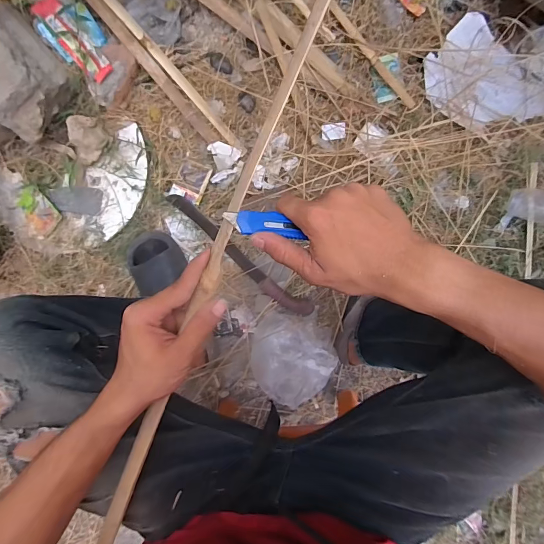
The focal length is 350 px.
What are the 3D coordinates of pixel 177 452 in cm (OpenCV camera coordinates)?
(-11.9, 22.7, 44.5)

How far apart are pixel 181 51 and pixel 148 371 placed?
0.742 metres

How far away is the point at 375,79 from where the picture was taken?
774 mm

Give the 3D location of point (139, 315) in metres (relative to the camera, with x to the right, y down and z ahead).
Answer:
(-0.118, 0.038, 0.315)

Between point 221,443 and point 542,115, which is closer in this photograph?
point 221,443

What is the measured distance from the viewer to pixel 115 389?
32.0 centimetres

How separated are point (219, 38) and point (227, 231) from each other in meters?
0.663

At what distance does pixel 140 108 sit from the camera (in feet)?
2.565

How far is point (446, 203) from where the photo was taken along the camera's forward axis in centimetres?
77.7

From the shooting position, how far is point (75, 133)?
2.438ft

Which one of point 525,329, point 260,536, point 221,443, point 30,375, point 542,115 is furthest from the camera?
point 542,115

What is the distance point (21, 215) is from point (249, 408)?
26.88 inches

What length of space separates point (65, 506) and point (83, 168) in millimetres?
673

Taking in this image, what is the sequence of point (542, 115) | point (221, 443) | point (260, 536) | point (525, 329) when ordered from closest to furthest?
point (525, 329) → point (260, 536) → point (221, 443) → point (542, 115)

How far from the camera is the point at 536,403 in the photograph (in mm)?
319

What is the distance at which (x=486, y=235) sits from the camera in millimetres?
775

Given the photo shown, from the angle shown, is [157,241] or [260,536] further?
[157,241]

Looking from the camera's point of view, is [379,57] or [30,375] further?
[379,57]

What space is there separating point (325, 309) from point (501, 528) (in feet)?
2.062

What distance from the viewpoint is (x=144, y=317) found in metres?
0.314

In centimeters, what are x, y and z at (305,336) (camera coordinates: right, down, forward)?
(7.4, 14.1, 77.3)

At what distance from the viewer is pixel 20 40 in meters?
0.662

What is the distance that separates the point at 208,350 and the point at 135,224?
1.079 feet
